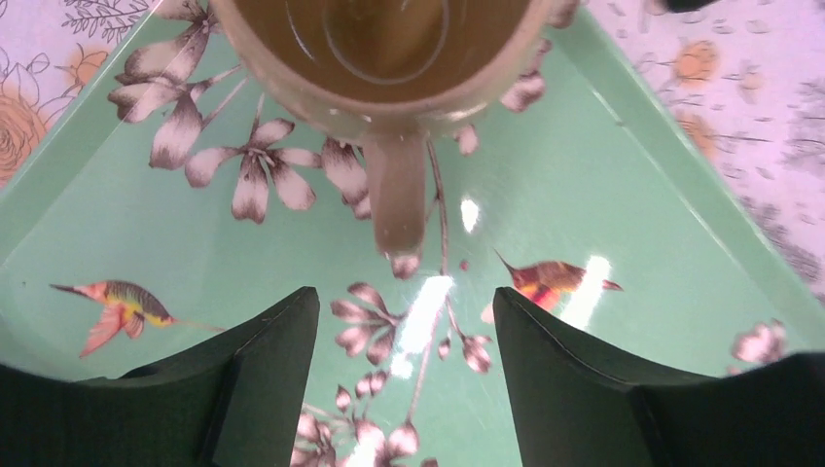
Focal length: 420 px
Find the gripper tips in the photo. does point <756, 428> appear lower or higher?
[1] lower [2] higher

1

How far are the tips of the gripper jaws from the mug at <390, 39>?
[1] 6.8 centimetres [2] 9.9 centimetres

2

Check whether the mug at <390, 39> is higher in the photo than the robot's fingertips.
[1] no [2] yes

2

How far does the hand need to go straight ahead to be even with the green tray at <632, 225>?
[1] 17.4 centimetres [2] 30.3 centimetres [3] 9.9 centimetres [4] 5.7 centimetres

4

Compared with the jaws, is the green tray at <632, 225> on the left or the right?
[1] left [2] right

2

